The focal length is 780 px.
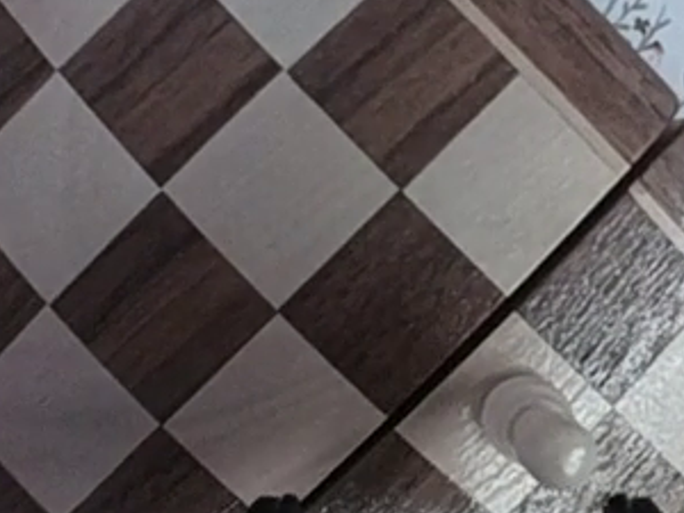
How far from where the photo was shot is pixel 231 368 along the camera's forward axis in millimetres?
138

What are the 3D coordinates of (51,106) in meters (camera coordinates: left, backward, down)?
(0.054, -0.135, -0.026)

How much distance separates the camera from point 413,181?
0.448 feet

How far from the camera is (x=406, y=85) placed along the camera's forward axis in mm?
136

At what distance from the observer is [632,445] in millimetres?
141

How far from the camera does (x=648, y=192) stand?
0.14 metres

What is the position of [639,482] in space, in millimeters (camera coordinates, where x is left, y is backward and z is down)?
(-57, -142, 46)

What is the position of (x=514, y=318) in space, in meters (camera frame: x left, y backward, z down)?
(-0.031, -0.138, 0.011)

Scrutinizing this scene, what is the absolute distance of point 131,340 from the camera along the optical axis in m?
0.14

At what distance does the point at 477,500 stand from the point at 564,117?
0.241 ft

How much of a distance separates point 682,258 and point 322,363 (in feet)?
0.23

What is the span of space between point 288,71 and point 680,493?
112mm

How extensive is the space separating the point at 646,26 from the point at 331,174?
84 millimetres

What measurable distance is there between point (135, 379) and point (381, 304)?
0.05m

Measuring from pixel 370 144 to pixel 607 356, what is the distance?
0.06 m

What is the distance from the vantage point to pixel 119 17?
13.4 centimetres

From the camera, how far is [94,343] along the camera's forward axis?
0.452 feet

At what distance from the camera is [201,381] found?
0.454 feet
